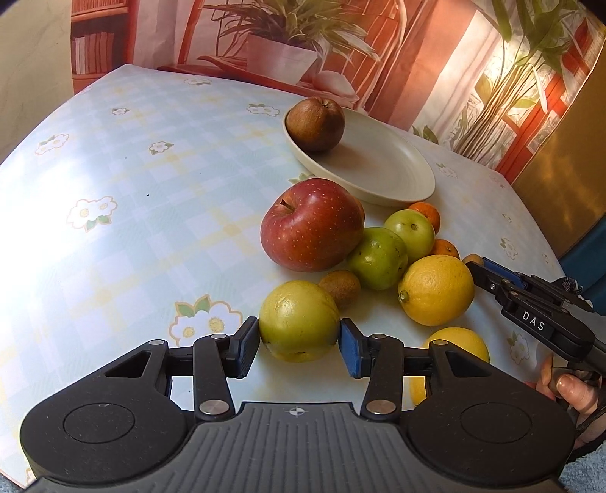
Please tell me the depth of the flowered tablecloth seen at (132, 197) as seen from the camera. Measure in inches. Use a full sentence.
Measured from the camera, the flowered tablecloth seen at (132, 197) is 8.1 in away.

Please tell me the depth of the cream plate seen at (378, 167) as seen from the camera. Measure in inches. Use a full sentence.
Measured from the camera, the cream plate seen at (378, 167) is 12.8 in away.

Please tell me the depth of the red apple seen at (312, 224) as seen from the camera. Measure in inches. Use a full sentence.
Measured from the camera, the red apple seen at (312, 224) is 6.5 in away.

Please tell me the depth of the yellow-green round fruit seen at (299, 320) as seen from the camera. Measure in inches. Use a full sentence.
Measured from the camera, the yellow-green round fruit seen at (299, 320) is 5.1 in away.

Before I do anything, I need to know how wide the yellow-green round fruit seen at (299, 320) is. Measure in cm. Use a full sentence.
In reality, the yellow-green round fruit seen at (299, 320) is 3.9 cm wide.

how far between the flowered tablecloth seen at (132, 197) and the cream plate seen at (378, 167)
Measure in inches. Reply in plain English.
Straight-line distance, the flowered tablecloth seen at (132, 197) to the cream plate seen at (378, 167): 10.8 in.

